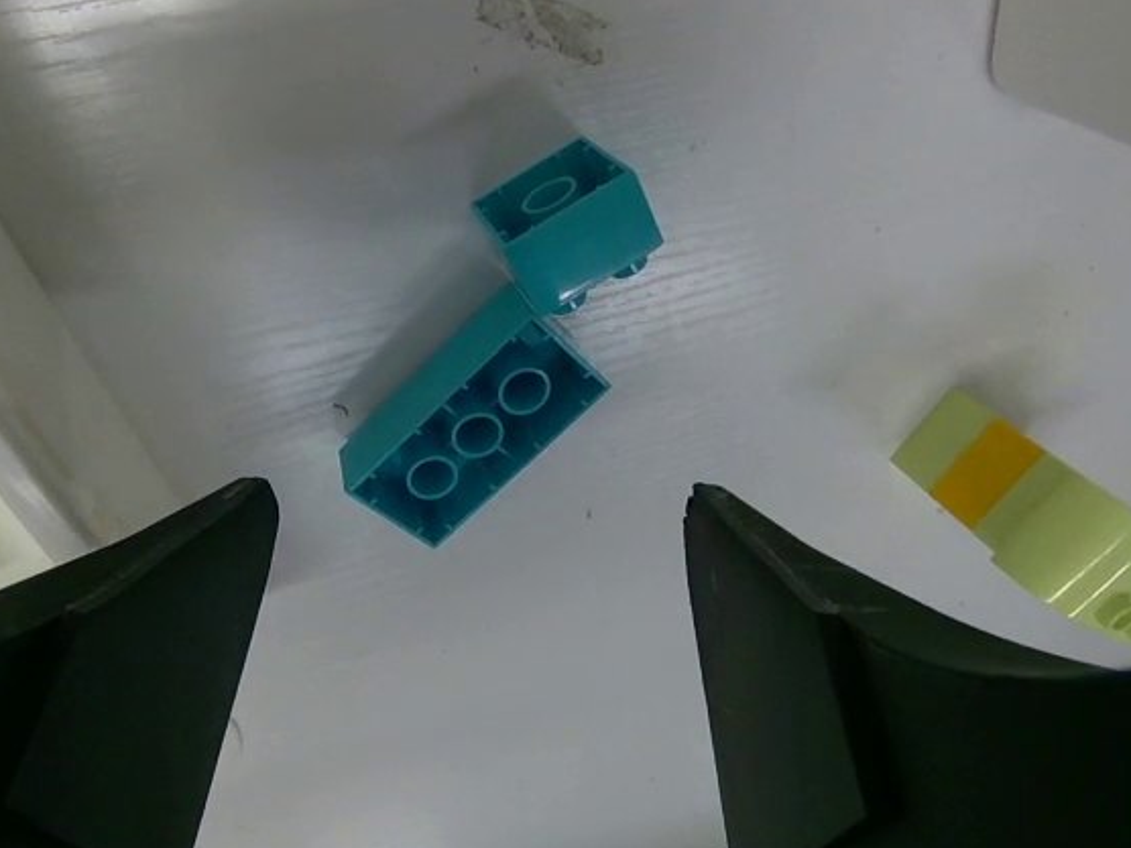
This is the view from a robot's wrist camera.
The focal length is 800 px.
**open gripper how much for the teal plastic brick at pixel (505, 387)? Answer in a sentence.**
From the image, the width of the teal plastic brick at pixel (505, 387) is estimated at 3.6 centimeters.

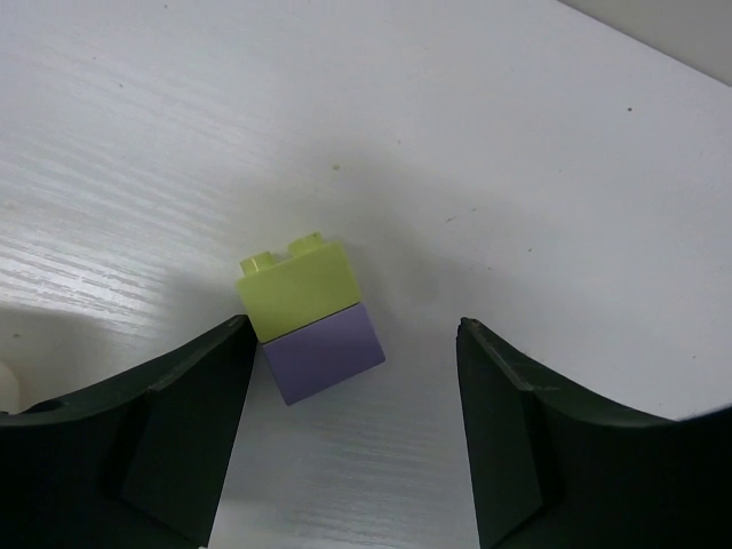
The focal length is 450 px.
**open gripper how much for the purple brick at pixel (324, 353)? Answer in a sentence.**
From the image, the width of the purple brick at pixel (324, 353) is estimated at 2.0 centimeters.

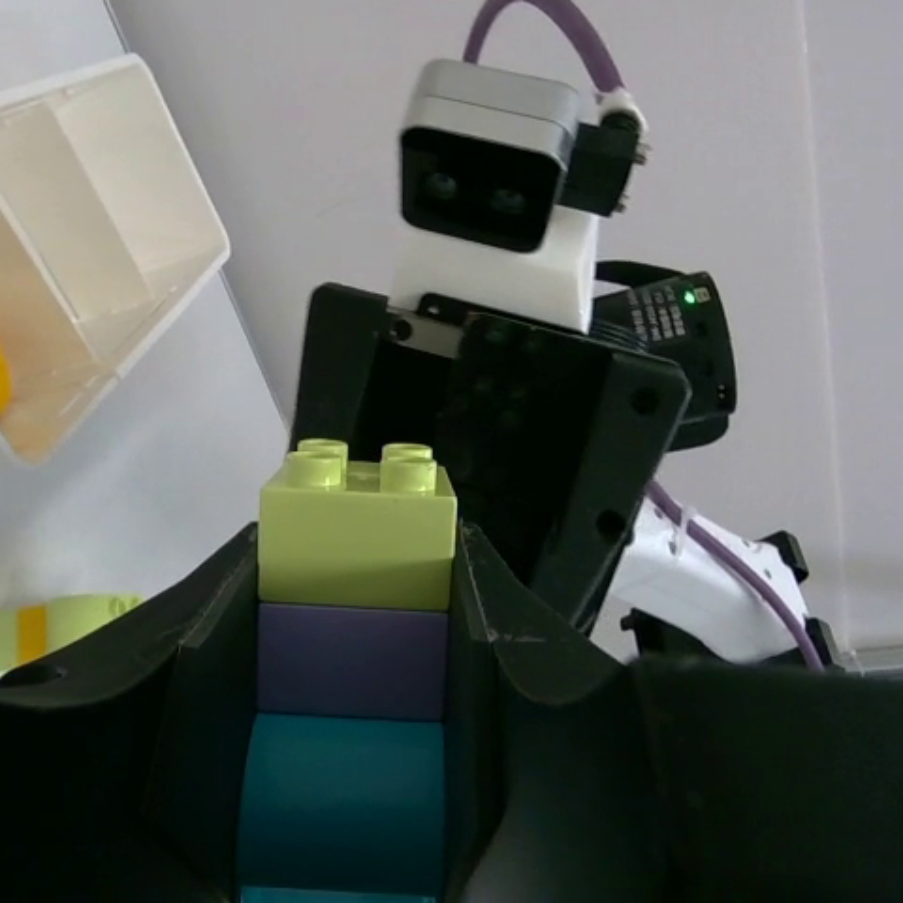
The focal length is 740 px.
**open gripper how much for the lime green brick at pixel (358, 535)? Answer in a sentence.**
From the image, the width of the lime green brick at pixel (358, 535) is estimated at 3.1 centimeters.

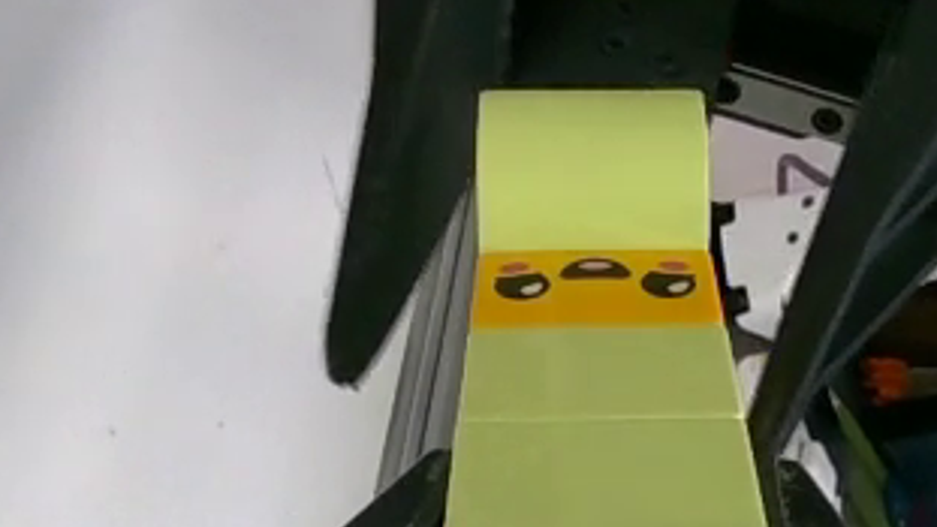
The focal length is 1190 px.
**open gripper how much for the lime green lego at pixel (579, 173)? Answer in a sentence.**
From the image, the width of the lime green lego at pixel (579, 173) is estimated at 3.1 centimeters.

